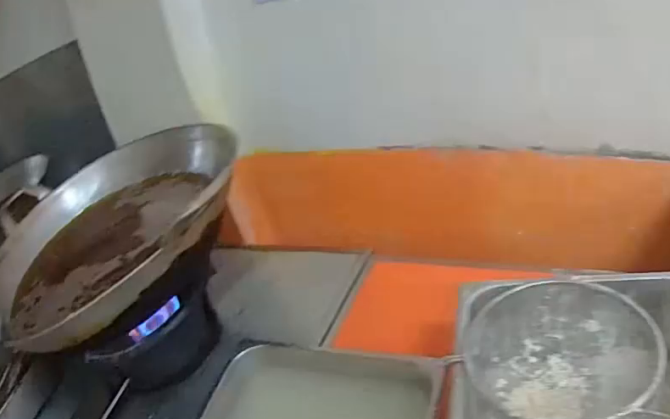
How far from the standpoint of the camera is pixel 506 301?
0.632 m

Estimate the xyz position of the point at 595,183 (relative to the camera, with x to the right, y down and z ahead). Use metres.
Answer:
(0.488, -0.058, 0.898)

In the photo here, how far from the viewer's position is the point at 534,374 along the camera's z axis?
59.4 cm

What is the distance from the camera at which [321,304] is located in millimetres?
1011

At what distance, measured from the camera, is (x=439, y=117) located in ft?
3.252

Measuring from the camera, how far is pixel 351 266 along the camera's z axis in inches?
39.64

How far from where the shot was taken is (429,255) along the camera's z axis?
1.240 metres

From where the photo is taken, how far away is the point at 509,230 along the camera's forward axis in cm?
106.8

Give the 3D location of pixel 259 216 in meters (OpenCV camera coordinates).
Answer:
(-0.187, 0.014, 1.281)

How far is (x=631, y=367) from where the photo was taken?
0.614 metres

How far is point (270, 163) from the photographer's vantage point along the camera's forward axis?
3.877 feet
